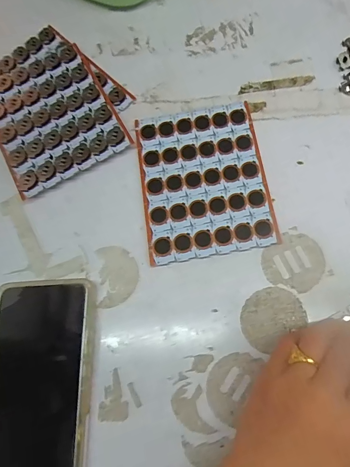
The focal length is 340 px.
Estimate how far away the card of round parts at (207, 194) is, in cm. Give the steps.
Edges: (190, 111), (216, 254)
Real size ~ 13.9 cm
Size in pixels = sqrt((216 - 190)**2 + (254 - 111)**2) = 145 px
Depth = focal length * real size / size in pixels = 340 * 13.9 / 145 = 32.6 cm
